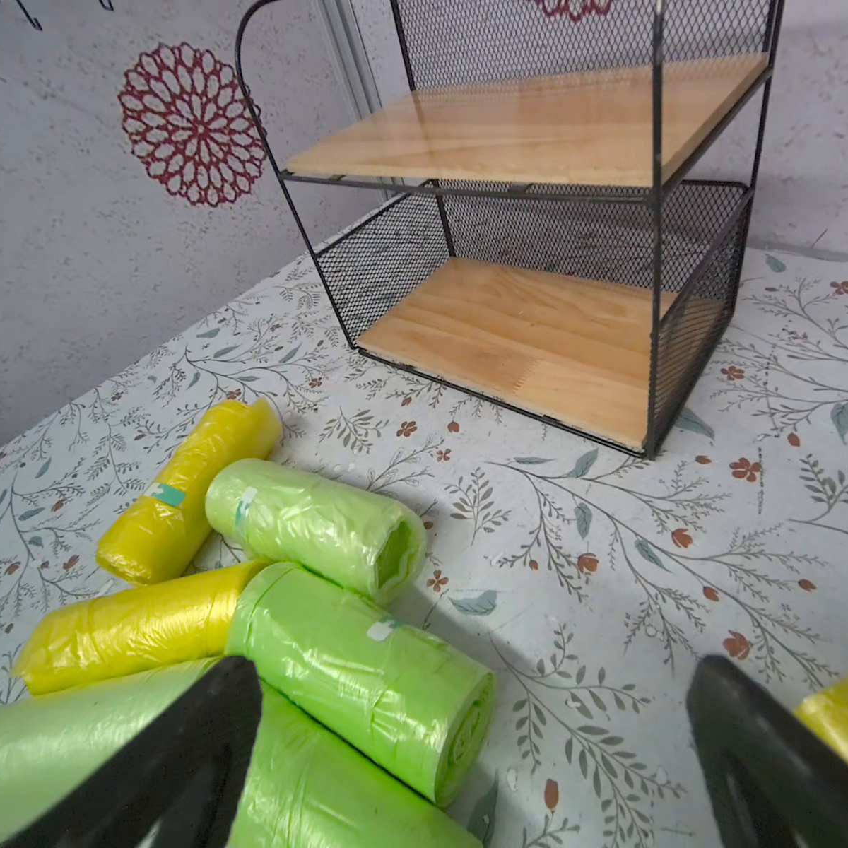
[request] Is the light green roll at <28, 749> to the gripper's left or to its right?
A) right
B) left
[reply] B
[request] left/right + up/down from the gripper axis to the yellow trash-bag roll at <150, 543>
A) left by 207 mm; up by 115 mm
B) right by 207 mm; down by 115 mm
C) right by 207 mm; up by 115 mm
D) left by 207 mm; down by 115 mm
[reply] D
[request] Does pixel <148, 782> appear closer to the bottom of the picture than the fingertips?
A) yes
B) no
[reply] A
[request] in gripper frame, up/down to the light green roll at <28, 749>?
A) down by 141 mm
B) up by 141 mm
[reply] A
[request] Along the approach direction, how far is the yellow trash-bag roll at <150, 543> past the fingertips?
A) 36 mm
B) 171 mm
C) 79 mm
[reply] B
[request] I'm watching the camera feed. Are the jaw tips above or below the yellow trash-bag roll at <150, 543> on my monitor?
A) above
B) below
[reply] B
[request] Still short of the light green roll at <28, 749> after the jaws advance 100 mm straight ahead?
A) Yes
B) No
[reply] B
